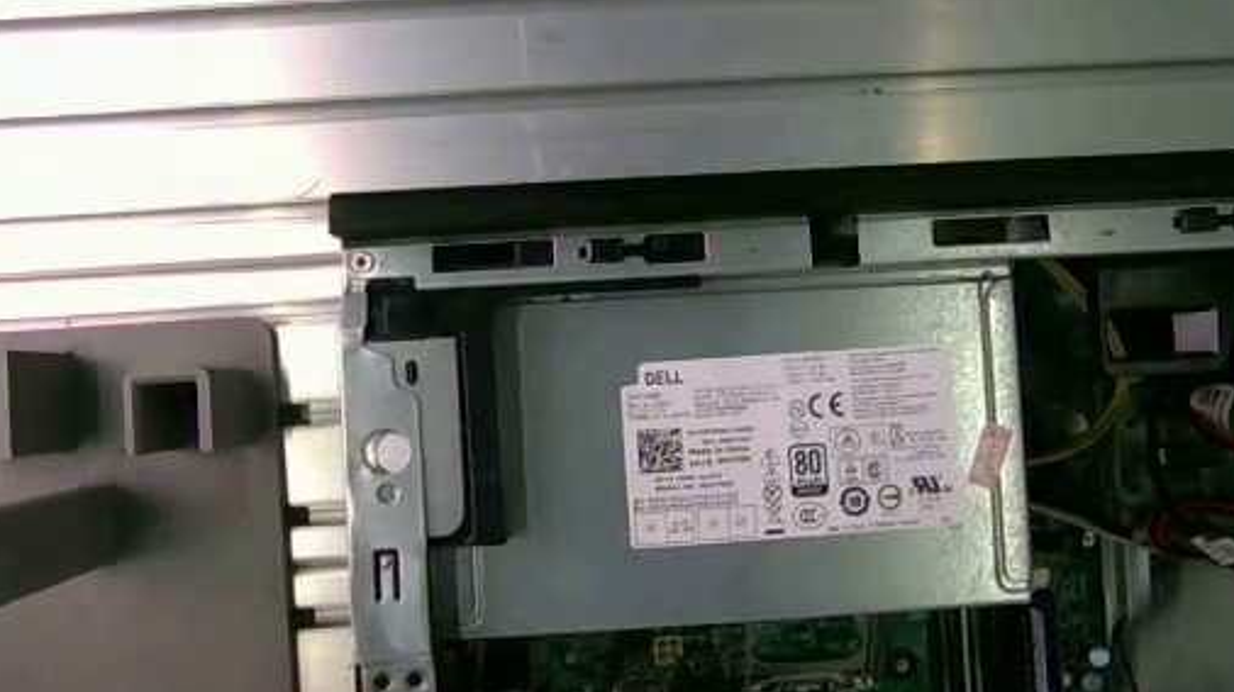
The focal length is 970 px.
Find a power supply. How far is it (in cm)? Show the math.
Pixel: (752, 481)
Edges: (499, 461), (1012, 432)
Size in the image = √((1012 - 499)² + (461 - 432)²) = 514 px
True size ≈ 11.9 cm
Depth = focal length × true size / size in the image = 970 × 11.9 / 514 = 22.5 cm
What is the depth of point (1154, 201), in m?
0.217
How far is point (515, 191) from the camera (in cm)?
21.4
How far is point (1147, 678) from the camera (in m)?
0.375
